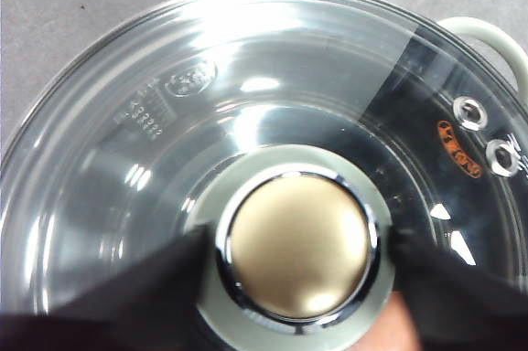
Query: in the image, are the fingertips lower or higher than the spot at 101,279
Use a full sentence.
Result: The fingertips are higher in the image.
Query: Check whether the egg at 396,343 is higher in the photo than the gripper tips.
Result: No.
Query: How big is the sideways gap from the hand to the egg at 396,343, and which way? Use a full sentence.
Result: The side offset from the fingertips to the egg at 396,343 works out to 0.036 m right.
